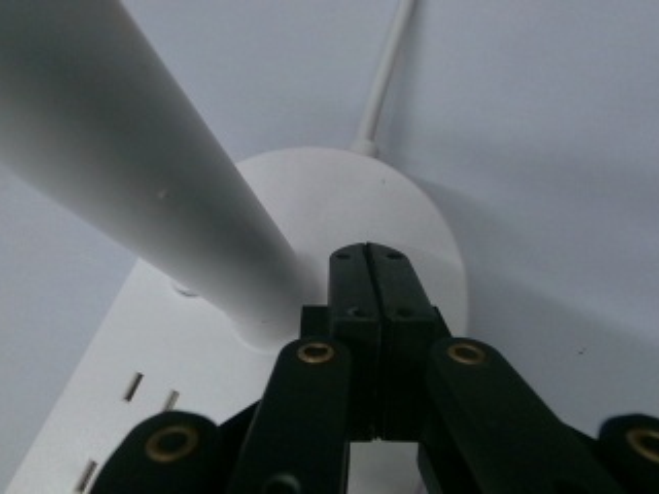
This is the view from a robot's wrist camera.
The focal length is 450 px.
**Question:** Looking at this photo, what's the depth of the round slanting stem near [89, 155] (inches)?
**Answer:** 1.9 inches

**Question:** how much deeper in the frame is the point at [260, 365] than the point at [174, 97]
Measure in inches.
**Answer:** 2.4 inches

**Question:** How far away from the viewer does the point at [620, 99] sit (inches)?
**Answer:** 6.1 inches

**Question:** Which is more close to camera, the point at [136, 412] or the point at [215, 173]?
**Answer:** the point at [215, 173]

